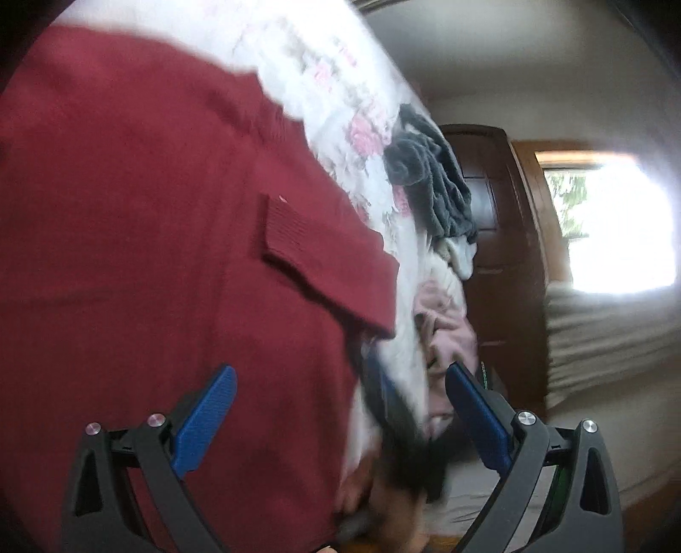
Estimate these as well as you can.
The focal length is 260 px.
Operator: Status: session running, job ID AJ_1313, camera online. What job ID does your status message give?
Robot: AJ_1313
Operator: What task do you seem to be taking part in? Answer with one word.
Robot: Folding
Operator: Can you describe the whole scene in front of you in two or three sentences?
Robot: A dark red knit garment is spread out over a white bedspread with a pink floral pattern, with one sleeve folded across it. Further back are a crumpled grey cloth and a pinkish one, and beyond them a dark panelled wooden piece stands near a bright window. My two gripper fingers with blue pads are at the bottom of the view, and there is a blurry dark shape with what looks like a hand between them.
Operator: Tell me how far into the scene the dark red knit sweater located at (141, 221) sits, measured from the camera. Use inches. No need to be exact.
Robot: The depth is 6 inches.
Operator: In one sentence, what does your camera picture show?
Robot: It shows a dark red knit garment laid out on a floral bedspread, with other crumpled cloths and a bright window beyond it.
